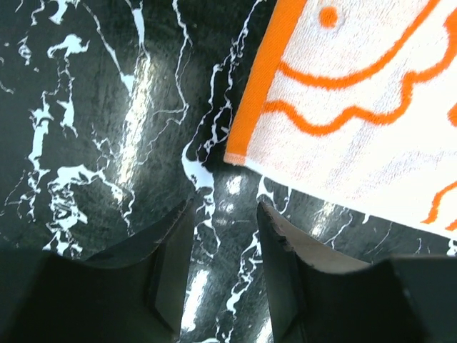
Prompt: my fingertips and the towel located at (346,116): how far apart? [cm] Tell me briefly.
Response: About 9.7cm straight-line.

